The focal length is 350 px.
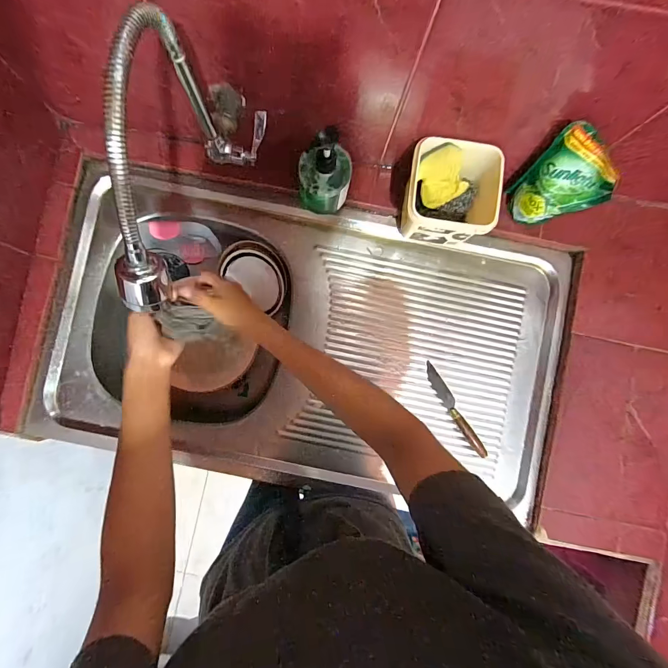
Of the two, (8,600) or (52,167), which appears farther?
(8,600)

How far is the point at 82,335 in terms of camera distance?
1.961 ft

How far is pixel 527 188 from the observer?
0.59 metres

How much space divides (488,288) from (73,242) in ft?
2.47

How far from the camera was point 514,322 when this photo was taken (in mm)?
657

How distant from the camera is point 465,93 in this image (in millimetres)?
474

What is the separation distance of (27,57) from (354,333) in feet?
2.05

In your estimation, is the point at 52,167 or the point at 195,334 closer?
the point at 195,334

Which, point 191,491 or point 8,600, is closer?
point 8,600

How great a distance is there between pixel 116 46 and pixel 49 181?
0.44 m

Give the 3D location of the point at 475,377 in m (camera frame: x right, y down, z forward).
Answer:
(0.248, 0.080, 0.642)

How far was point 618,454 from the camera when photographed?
606 mm

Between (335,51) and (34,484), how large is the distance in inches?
37.13

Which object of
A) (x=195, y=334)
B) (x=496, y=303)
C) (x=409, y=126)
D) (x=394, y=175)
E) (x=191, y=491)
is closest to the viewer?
(x=195, y=334)

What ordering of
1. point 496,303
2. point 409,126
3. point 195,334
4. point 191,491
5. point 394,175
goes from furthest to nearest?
point 191,491 → point 496,303 → point 394,175 → point 409,126 → point 195,334

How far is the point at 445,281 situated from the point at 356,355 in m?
0.22

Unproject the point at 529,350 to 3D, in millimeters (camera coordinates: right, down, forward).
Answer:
(341, 33, 647)

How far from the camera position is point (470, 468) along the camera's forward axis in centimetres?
63.2

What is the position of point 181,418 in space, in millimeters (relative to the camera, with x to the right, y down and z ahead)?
(-263, 147, 583)

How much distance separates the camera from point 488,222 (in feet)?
1.78

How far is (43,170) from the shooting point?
21.93 inches

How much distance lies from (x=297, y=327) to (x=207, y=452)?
10.54 inches

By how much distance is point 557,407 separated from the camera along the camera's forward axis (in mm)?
627
